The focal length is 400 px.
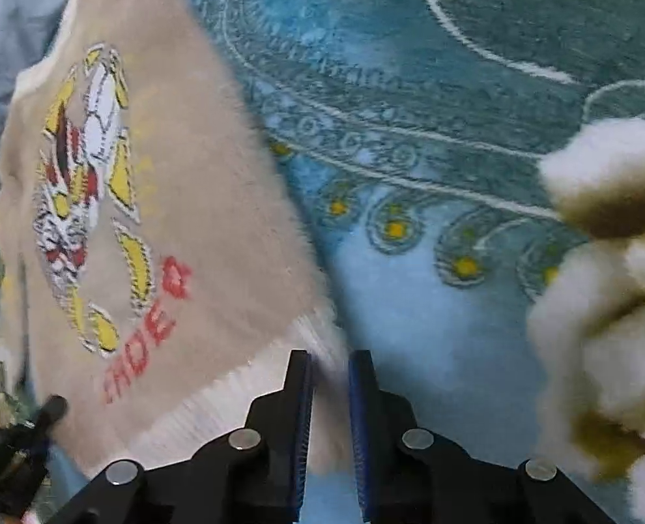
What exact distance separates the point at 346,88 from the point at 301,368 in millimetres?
105

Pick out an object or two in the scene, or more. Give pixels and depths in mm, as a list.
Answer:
- sweater (161, 188): 178 mm

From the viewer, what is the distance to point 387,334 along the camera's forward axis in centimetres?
14.4

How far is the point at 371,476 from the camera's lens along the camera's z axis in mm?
69

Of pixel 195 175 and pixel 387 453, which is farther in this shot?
pixel 195 175

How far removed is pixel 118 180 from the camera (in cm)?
20.4

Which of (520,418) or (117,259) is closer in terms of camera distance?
(520,418)

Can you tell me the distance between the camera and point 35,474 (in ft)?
0.779

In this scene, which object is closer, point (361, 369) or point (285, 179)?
point (361, 369)

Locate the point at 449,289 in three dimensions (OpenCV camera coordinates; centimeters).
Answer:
(4.2, 0.9, 13.1)

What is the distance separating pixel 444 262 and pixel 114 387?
213 millimetres

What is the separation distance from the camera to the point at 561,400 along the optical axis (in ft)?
0.358

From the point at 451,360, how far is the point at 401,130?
82 millimetres

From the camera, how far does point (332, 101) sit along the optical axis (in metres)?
0.151

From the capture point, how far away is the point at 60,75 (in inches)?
11.49

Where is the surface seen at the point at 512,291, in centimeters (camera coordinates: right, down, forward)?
(6.1, 1.0, 11.9)

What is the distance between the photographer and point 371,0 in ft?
0.451

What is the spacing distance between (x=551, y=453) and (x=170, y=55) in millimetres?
258
